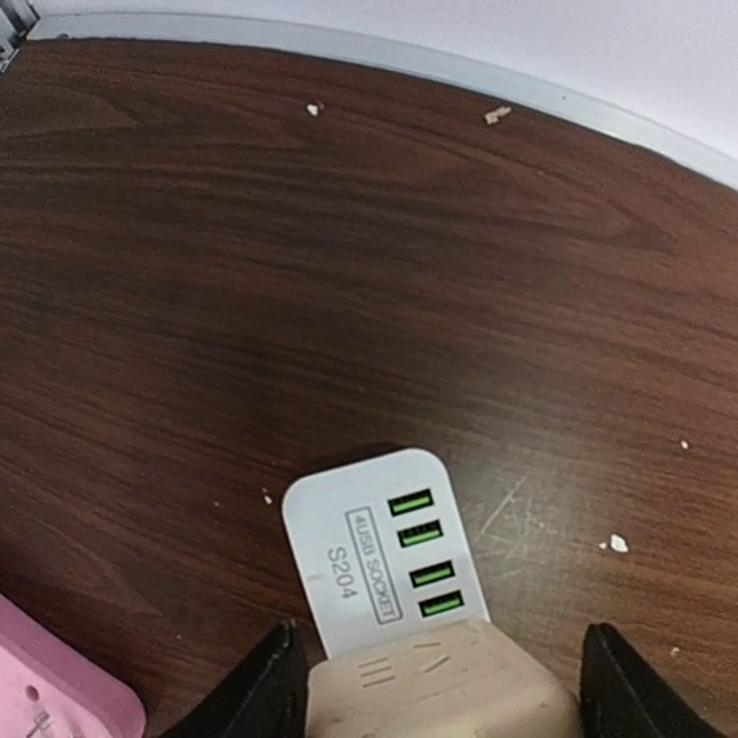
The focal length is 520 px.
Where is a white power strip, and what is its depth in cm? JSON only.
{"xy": [374, 526], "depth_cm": 14.0}
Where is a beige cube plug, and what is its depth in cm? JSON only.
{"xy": [457, 680], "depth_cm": 9.1}
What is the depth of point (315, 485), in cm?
14.1
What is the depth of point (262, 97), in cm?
19.4
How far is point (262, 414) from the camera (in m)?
0.172
